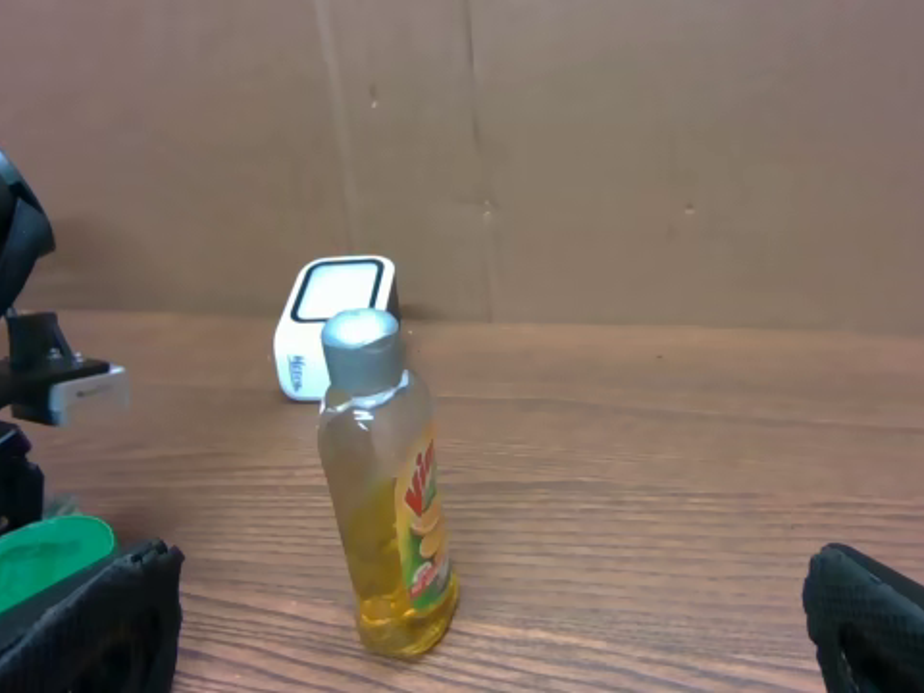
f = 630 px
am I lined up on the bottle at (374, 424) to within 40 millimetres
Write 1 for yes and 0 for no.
0
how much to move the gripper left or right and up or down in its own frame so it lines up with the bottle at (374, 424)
54 millimetres to the left, then 62 millimetres down
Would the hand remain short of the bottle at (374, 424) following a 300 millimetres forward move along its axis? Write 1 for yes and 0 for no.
0
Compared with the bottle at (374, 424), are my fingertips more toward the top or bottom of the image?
bottom
